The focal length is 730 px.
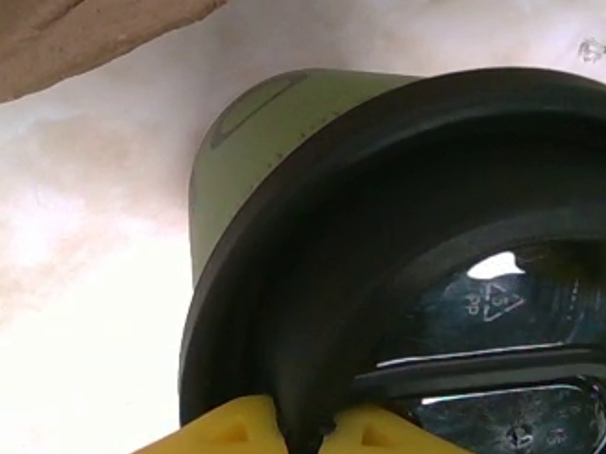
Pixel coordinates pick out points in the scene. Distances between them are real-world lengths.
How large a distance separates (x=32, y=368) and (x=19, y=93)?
0.098 metres

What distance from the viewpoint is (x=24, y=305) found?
0.199m

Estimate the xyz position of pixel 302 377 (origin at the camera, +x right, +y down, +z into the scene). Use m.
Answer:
(0.000, 0.016, 0.081)

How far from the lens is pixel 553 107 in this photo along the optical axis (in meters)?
0.087

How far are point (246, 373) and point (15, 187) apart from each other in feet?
0.380

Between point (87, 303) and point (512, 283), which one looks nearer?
point (512, 283)

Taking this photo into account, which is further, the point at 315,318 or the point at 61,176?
the point at 61,176

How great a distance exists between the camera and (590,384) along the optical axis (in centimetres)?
9.7

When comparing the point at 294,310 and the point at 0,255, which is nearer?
the point at 294,310

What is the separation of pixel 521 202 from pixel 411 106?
0.017 m

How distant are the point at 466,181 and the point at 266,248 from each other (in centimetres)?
2.5

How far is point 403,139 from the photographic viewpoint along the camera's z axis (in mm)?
85

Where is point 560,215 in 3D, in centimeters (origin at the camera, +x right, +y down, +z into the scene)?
(2.8, -0.1, 7.8)

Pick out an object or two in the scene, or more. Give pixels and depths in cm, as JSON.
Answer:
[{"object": "black lid", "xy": [533, 281], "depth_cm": 8.9}]

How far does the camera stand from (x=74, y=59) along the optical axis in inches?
5.32

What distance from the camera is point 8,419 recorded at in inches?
8.22

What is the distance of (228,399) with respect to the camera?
10.0cm

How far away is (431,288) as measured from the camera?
0.258ft
